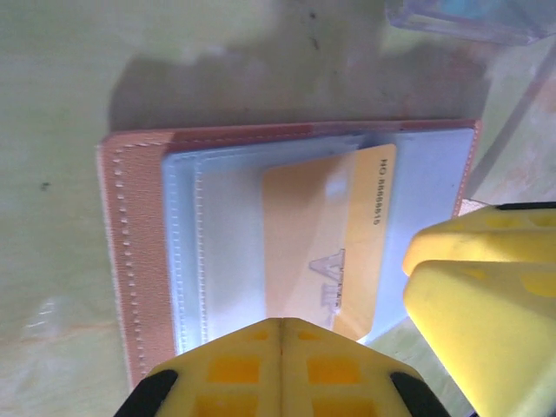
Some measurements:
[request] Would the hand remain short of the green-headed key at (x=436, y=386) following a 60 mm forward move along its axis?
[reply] Green-headed key not visible.
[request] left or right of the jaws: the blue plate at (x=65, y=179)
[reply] No blue plate in this image.
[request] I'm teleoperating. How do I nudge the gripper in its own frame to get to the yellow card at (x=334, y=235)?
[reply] Right 19 mm / up 4 mm / forward 34 mm.
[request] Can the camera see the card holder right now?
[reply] Yes.
